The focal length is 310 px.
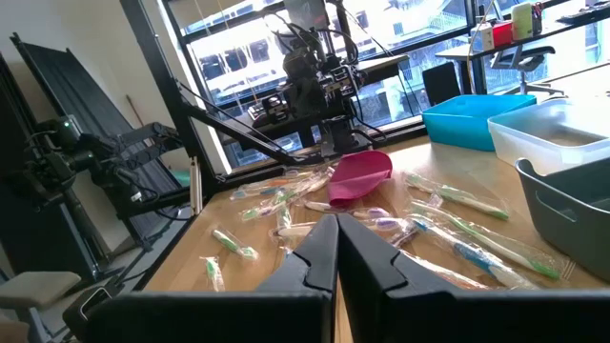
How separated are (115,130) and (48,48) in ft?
2.674

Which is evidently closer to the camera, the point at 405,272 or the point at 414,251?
the point at 405,272

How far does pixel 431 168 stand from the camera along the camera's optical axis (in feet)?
1.848

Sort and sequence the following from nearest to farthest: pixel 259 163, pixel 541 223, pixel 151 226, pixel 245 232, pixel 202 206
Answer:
pixel 541 223
pixel 245 232
pixel 202 206
pixel 259 163
pixel 151 226

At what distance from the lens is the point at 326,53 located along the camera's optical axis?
2.245ft

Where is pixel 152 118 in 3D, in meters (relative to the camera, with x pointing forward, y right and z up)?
(3.444, -1.782, 0.592)

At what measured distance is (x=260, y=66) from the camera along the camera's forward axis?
11.627ft

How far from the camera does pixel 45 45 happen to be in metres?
2.656

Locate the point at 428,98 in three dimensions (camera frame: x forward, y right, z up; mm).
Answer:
(3405, 1278, 803)

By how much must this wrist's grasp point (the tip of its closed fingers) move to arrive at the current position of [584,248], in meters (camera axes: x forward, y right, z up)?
(0.151, 0.219, -0.046)

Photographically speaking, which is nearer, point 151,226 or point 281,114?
point 281,114

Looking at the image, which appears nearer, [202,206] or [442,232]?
[442,232]

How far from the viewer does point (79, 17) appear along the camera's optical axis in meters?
3.003

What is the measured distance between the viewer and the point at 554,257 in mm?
298

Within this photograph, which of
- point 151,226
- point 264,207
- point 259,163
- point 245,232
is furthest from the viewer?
point 151,226

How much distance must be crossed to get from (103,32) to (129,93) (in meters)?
0.617

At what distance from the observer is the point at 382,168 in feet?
1.880

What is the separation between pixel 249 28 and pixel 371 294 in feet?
12.537

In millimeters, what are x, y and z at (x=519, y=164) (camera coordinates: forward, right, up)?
(328, 221, 8)

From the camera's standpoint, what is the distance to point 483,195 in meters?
0.435

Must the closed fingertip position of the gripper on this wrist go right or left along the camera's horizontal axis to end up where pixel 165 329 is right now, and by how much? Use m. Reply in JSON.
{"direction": "left", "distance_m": 0.027}

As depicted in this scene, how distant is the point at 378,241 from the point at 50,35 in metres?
3.753

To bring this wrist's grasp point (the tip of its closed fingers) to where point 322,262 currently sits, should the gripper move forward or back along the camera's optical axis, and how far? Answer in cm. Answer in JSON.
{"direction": "back", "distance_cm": 4.0}

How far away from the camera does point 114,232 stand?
2.910m

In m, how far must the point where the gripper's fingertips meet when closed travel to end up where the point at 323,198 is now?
0.465

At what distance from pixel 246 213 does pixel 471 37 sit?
7.317 ft

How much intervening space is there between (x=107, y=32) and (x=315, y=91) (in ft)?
11.526
